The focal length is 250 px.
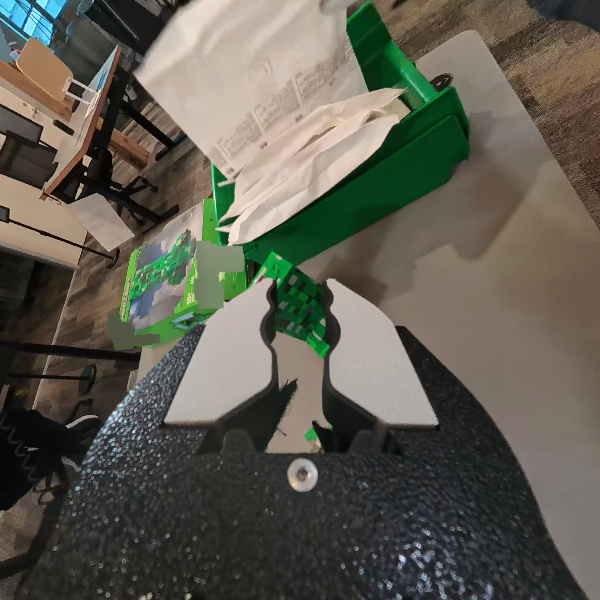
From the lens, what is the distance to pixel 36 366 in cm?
287.2

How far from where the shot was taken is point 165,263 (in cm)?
48.7

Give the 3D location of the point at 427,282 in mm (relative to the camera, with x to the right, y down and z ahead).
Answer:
(150, -20, 297)

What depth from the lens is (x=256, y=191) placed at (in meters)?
0.250

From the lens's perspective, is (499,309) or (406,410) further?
(499,309)

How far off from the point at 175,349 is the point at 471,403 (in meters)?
0.090

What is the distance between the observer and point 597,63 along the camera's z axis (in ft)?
2.900

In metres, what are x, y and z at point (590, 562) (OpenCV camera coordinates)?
(0.209, 0.189, 0.181)

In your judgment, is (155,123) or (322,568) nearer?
(322,568)

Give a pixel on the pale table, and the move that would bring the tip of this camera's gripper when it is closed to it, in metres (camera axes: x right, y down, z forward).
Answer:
[487,292], offset (0.195, 0.001, 0.119)

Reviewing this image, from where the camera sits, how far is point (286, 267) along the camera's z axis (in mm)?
226

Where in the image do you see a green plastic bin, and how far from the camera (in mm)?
(389,182), 285 mm

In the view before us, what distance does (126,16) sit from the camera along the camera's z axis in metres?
1.428

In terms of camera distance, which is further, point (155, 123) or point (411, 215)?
point (155, 123)

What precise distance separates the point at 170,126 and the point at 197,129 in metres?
3.682

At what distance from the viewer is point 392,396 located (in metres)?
0.069

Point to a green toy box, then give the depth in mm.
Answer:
(162,285), 467 mm

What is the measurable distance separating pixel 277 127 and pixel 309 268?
0.614 feet

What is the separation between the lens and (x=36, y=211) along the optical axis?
3159mm

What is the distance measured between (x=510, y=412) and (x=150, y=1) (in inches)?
239.61
